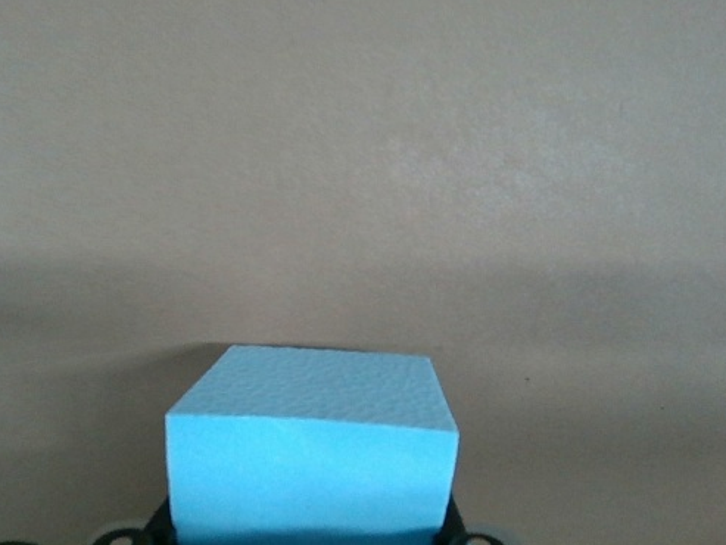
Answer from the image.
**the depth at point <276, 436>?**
11.7 cm

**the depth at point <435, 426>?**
12.0 cm

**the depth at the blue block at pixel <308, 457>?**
11.8 cm

